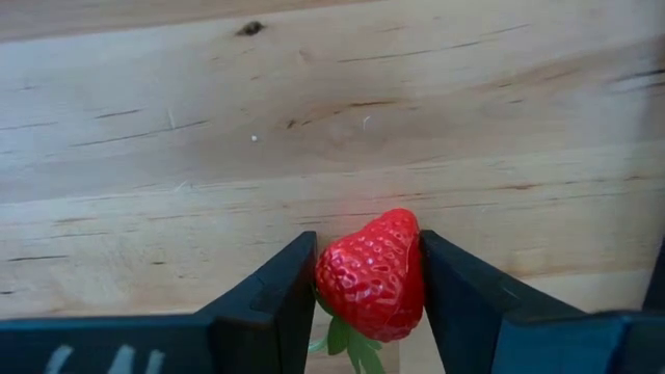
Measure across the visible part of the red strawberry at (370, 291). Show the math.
Real span: about 3.1 cm
Edge pixels: (364, 226), (375, 339)
Span in pixels = sqrt((375 - 364)^2 + (339 - 226)^2) = 114 px
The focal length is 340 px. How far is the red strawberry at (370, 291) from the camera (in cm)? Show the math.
Depth = focal length * real span / span in pixels = 340 * 3.1 / 114 = 9.2 cm
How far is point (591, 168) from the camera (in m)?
0.10
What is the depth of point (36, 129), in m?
0.09
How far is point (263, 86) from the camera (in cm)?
8.8
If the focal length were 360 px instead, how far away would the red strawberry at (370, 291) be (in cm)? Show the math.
Depth = focal length * real span / span in pixels = 360 * 3.1 / 114 = 9.8 cm
